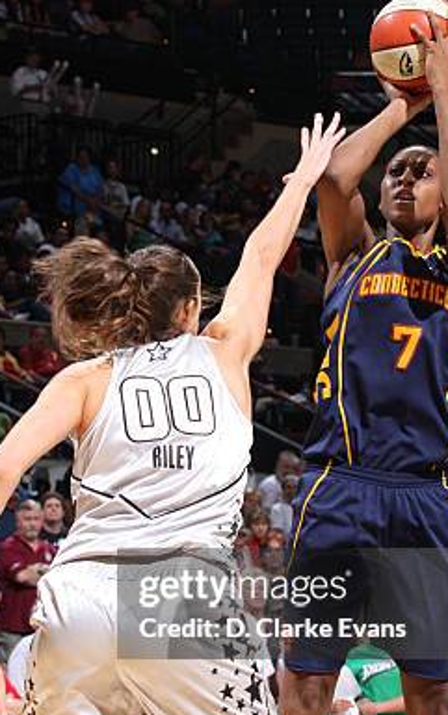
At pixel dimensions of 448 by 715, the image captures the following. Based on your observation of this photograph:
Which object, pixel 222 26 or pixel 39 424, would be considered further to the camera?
pixel 222 26

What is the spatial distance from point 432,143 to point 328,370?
2026cm

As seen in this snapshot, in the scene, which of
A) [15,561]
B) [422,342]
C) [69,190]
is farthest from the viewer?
[69,190]

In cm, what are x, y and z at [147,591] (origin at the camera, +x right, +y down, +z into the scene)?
(-17, 54, 427)

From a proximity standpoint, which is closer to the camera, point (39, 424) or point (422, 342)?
point (39, 424)

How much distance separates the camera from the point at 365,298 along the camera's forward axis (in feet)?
18.0

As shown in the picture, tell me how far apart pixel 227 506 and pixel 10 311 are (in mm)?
14128

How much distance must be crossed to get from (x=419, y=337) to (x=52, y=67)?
19300 mm

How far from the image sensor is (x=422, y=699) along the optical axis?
17.4 feet

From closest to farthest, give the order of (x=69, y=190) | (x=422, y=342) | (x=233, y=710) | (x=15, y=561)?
(x=233, y=710) < (x=422, y=342) < (x=15, y=561) < (x=69, y=190)

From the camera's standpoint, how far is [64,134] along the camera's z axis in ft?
78.4

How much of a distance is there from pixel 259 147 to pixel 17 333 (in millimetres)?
9047

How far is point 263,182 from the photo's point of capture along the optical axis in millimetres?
24204

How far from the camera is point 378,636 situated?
17.5ft

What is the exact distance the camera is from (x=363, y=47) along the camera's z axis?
2593 cm

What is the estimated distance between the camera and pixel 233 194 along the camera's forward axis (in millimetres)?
23683

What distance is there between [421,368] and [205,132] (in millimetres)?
20972

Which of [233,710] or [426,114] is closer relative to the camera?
[233,710]

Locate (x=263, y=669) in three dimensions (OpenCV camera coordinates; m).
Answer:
(0.09, 0.73, 4.34)

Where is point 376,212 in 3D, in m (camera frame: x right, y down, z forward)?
(1.83, -1.74, 22.45)

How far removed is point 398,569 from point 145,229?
15.8m

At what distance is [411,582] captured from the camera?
17.6 ft

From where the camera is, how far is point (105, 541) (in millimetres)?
4353
